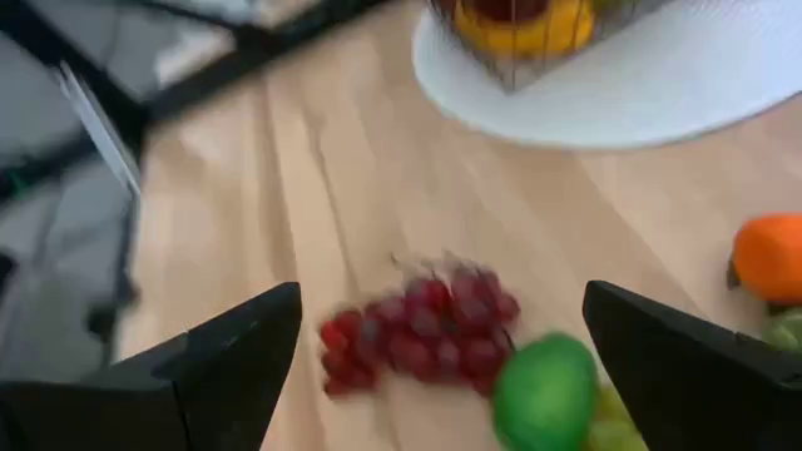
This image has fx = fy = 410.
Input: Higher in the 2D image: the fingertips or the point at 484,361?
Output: The fingertips.
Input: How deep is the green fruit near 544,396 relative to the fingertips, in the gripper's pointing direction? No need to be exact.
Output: ~5 centimeters.
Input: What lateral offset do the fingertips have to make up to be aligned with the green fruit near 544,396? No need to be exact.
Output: 5 centimeters to the right.
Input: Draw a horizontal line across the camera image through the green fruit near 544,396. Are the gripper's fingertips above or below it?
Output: Above.
